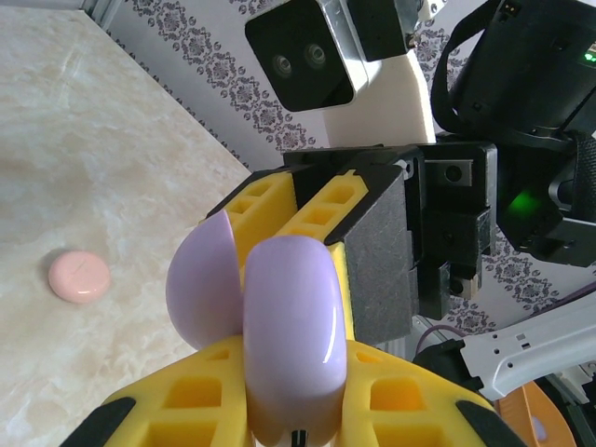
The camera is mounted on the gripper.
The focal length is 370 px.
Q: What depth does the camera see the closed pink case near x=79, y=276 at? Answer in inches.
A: It's about 12.3 inches away.
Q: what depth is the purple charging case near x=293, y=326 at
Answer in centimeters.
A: Estimated at 6.5 centimeters.
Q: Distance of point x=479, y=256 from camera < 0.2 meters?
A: yes
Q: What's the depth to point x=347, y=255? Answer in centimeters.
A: Point x=347, y=255 sits about 10.1 centimeters away.
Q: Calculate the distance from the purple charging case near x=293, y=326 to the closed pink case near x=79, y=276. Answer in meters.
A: roughly 0.310 meters
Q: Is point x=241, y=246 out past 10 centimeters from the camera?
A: yes
